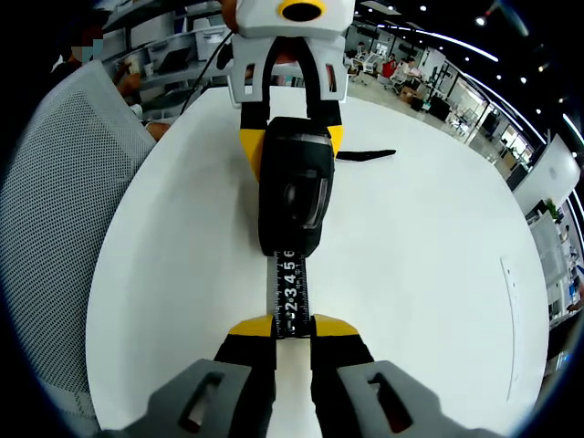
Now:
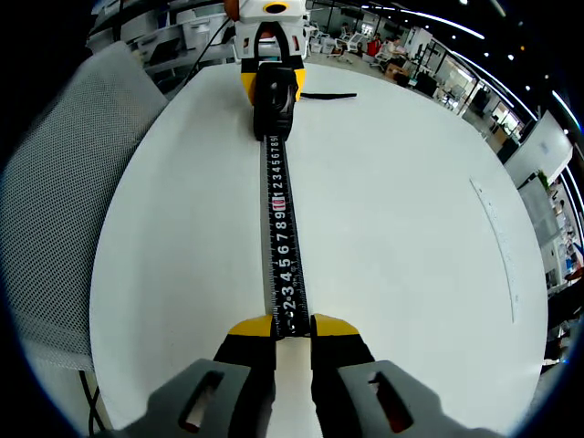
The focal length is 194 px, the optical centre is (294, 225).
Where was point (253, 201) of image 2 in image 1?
hidden
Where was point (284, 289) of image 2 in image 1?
moved
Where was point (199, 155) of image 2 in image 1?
[181, 273]
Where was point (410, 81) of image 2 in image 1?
[423, 105]
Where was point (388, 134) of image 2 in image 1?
[432, 220]
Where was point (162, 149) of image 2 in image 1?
[135, 242]
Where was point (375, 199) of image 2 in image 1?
[410, 344]
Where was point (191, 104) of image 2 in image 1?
[178, 155]
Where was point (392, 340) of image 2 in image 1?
out of view
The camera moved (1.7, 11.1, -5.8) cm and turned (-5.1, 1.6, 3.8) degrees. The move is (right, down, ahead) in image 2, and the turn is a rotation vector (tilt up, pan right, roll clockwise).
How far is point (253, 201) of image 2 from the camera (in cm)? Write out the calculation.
Match in image 1: hidden, so can't triangulate
Depth by eye ≈ 16.9 cm
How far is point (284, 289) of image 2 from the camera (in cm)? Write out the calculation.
Match in image 1: it moved, so can't triangulate
Depth by eye ≈ 12.2 cm
